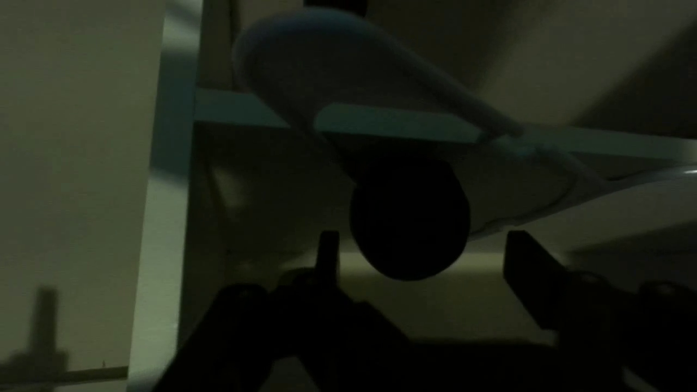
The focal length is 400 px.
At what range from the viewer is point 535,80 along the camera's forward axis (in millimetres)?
468

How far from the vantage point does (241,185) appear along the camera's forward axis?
21.9cm

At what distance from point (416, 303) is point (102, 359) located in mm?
376

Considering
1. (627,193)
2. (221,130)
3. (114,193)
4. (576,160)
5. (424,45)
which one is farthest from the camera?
(114,193)

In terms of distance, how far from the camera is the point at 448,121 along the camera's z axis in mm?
165

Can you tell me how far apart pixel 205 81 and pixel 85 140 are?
0.41m

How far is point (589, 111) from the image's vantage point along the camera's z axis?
1.799 ft

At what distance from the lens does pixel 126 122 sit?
48.9 centimetres

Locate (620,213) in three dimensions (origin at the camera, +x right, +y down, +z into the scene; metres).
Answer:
(0.238, 0.013, 0.352)

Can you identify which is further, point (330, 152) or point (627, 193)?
point (627, 193)

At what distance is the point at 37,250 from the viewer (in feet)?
1.50

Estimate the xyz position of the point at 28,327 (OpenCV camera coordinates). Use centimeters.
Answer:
(-35.6, 14.3, 44.2)

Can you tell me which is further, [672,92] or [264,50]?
[672,92]

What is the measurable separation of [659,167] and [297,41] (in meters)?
0.21

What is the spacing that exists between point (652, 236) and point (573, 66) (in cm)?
22.2

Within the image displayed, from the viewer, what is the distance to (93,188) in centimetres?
48.3

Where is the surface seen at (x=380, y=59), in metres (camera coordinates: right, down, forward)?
(0.008, -0.034, 0.098)

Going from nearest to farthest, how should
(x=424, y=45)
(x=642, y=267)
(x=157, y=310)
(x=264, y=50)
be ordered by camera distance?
(x=264, y=50) → (x=157, y=310) → (x=424, y=45) → (x=642, y=267)

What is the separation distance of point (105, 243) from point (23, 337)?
0.413ft

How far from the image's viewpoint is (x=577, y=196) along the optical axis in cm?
25.7

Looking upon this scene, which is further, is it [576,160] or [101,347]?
[101,347]

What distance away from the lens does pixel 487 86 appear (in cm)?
47.6

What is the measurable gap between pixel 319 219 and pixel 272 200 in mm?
60
